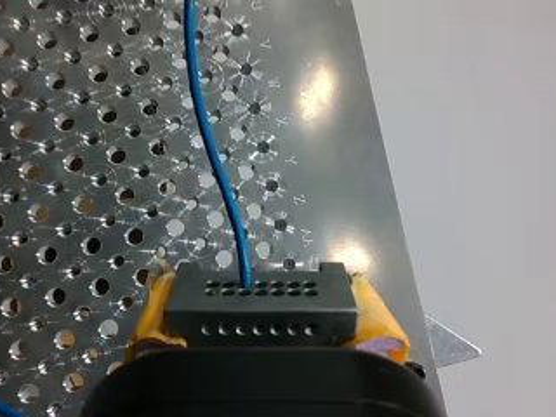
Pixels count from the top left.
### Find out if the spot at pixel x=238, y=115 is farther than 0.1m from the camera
Yes

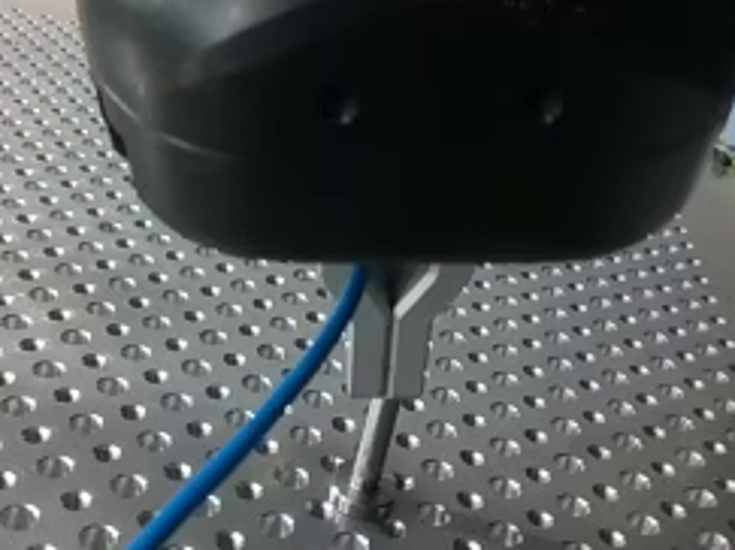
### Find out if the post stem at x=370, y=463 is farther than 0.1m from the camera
Yes

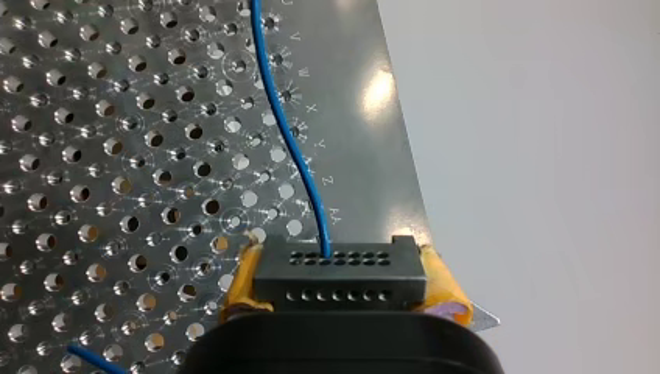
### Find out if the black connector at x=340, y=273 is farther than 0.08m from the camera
Yes

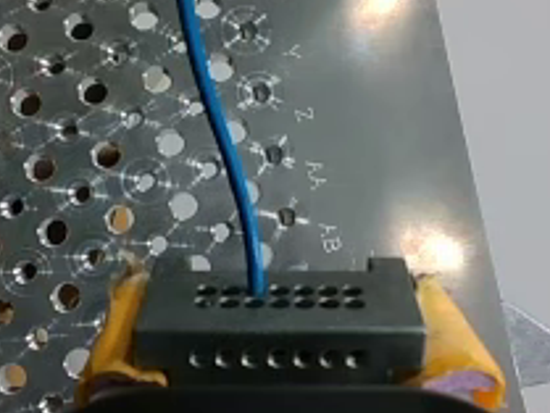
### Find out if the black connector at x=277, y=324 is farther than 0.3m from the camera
No

